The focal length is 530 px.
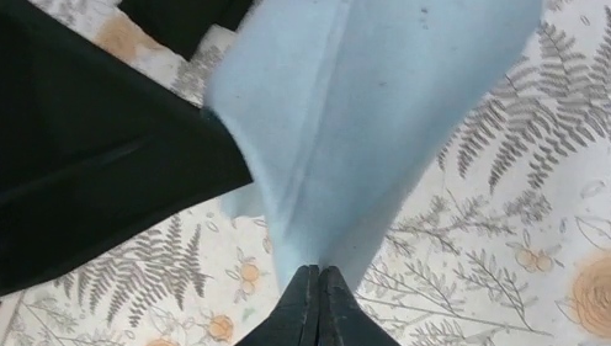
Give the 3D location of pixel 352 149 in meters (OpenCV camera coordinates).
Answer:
(0.014, -0.007, 0.155)

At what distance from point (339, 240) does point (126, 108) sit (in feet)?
0.226

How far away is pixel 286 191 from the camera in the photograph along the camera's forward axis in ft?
0.518

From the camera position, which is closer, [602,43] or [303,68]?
[303,68]

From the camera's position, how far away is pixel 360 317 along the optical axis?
10.3 centimetres

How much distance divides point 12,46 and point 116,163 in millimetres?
36

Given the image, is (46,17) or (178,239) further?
(178,239)

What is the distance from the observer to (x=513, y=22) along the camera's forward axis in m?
0.165

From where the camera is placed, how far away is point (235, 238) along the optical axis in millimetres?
353

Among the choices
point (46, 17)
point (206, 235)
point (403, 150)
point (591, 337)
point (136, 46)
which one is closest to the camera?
point (46, 17)

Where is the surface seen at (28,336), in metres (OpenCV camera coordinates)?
(-0.220, 0.131, 0.421)

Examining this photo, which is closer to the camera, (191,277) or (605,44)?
(605,44)

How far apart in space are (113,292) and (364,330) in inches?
13.28

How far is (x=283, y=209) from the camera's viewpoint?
159 mm

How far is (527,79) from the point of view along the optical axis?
28.9 cm

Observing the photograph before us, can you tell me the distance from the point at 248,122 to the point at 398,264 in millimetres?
180

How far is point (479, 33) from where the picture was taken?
0.520 ft

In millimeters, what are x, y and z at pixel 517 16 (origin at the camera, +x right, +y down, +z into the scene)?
(66, -48, 167)

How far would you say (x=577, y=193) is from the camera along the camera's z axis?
0.275 metres

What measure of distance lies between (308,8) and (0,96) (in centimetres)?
8.7

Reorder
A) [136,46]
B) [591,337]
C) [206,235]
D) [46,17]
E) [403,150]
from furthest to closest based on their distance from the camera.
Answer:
[136,46] → [206,235] → [591,337] → [403,150] → [46,17]

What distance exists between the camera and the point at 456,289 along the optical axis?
11.64 inches

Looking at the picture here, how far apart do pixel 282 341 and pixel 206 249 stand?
28.0 centimetres
